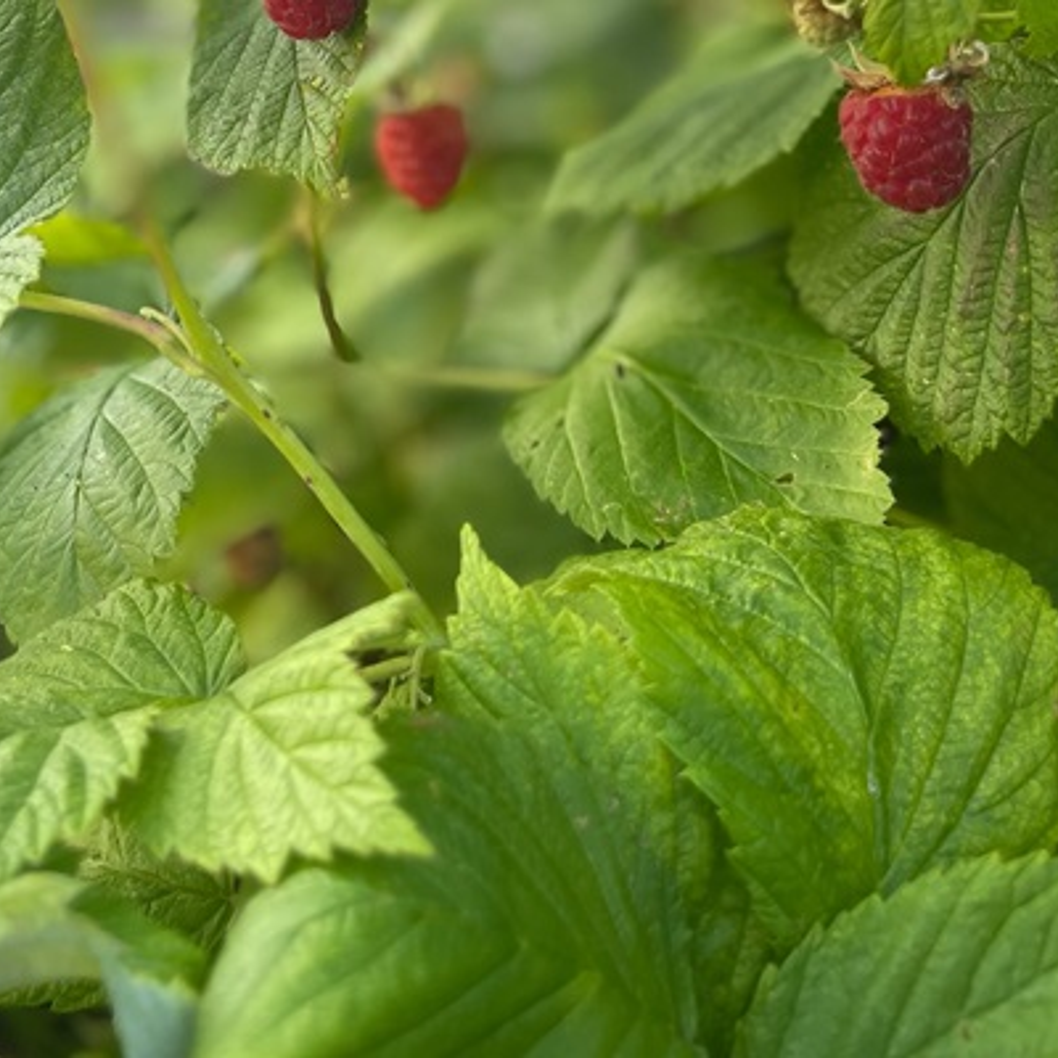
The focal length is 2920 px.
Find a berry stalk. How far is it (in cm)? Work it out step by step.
Location: (281, 432)
Edges: (144, 231), (440, 638)
Apparent size = sqrt((440 - 144)^2 + (638 - 231)^2) = 503 px
Physical size: about 6.8 cm
Depth = focal length * physical size / apparent size = 2920 * 6.8 / 503 = 39.5 cm
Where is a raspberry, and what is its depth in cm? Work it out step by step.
Location: (908, 144)
Edges: (845, 96), (964, 186)
Apparent size = sqrt((964 - 845)^2 + (186 - 96)^2) = 149 px
Physical size: about 2.0 cm
Depth = focal length * physical size / apparent size = 2920 * 2.0 / 149 = 39.2 cm
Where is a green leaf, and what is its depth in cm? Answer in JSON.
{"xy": [847, 696], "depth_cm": 36.0}
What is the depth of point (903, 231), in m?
0.420
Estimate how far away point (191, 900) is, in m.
0.376
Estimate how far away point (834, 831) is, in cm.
35.4
